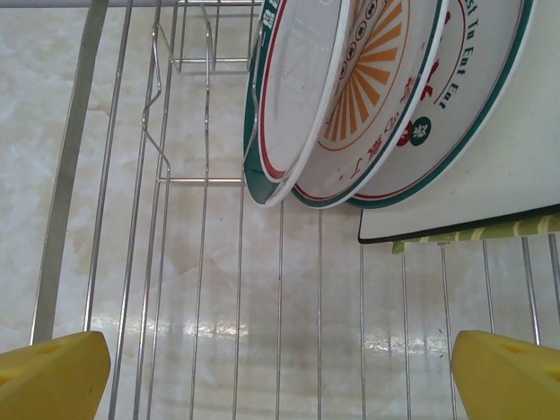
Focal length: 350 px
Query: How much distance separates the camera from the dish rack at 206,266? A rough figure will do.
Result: 29 cm
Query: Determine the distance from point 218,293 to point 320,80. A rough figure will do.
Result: 18 cm
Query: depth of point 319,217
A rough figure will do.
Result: 29 cm
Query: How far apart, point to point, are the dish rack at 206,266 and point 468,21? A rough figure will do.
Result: 24 cm
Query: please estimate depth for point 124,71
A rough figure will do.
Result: 34 cm
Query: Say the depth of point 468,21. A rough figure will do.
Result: 18 cm
